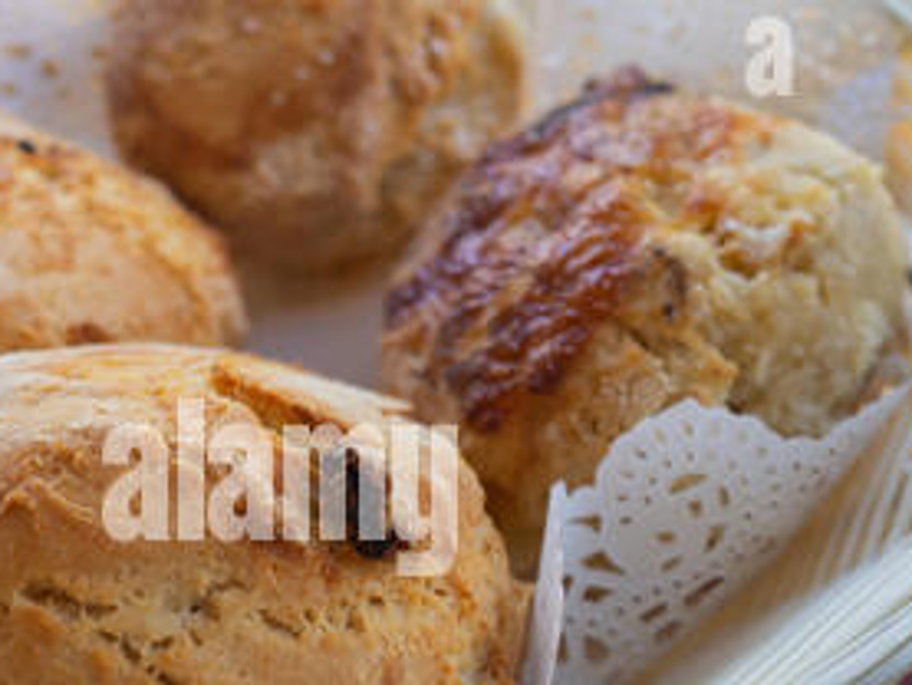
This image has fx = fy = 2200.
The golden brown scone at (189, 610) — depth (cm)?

22.9

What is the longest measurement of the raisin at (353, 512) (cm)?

1.2

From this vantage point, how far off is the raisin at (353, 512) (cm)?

23.2

